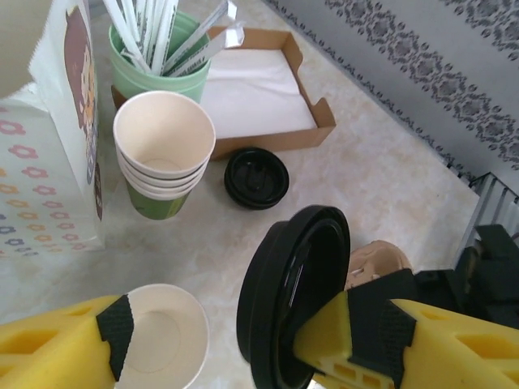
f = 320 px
### Going by the photo, to move the black lid near (256, 174) to where the white paper bag near (51, 204) is, would you go right or left?
left

### In image coordinates, is the cup near (165, 135) located right or left of the black lid near (256, 174)?
left

### Which way does the cup near (165, 135) have to go in the picture to reach the white paper bag near (51, 204)? Up or down?
down

### Answer farther or closer: relative to the camera, which way must the white paper bag near (51, 204) move to reach the black lid near (256, 174)?
farther

### If we drive the gripper forward 20 in, do the fingertips stop short of the point where they'd be even with the cup near (165, 135)? Return a boolean.
false

